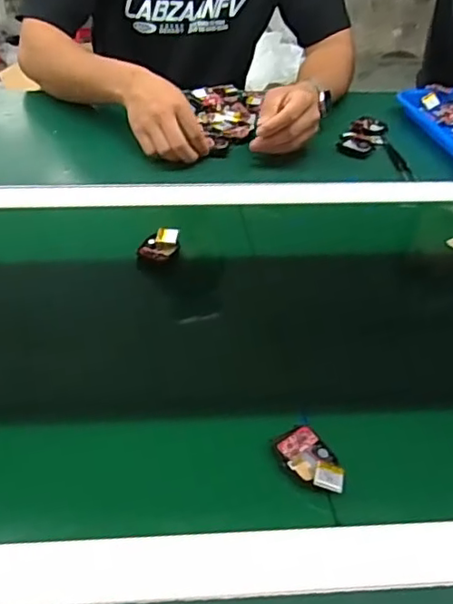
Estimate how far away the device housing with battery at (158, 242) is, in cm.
61.3
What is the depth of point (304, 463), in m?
0.423
